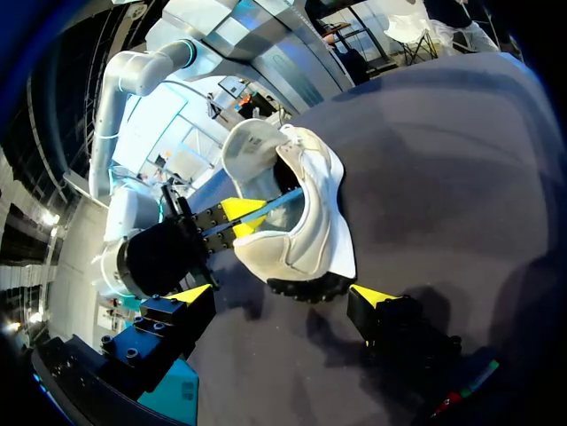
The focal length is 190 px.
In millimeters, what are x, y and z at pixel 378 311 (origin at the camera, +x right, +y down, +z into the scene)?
(41, 40, 65)

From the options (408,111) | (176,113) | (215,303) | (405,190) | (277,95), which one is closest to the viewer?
(405,190)

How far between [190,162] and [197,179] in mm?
362

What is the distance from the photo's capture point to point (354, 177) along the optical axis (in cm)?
24.6

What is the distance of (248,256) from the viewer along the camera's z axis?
140 millimetres

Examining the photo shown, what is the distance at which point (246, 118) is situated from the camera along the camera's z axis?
233.0 centimetres

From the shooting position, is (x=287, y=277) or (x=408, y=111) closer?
(x=287, y=277)

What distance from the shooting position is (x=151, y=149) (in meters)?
1.551

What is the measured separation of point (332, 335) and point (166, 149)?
12.670 ft

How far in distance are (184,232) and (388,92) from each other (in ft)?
1.391

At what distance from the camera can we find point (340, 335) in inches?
6.35

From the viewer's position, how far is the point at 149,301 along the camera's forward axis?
6.1cm

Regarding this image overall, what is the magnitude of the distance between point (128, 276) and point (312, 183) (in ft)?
0.648

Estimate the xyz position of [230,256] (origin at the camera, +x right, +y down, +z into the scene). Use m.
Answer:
(-0.102, 0.079, 0.360)

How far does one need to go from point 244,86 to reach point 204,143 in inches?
53.19

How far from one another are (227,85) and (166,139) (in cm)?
165.4

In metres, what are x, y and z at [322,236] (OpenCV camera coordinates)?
(0.037, 0.017, 0.167)

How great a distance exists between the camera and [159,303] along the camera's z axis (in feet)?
0.202

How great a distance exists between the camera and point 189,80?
0.525 m

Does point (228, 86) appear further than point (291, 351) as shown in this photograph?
Yes

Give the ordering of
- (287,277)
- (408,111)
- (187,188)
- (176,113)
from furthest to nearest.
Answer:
(187,188) > (176,113) > (408,111) > (287,277)

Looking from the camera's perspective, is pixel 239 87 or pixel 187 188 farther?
pixel 187 188

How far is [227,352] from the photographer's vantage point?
9.64 inches
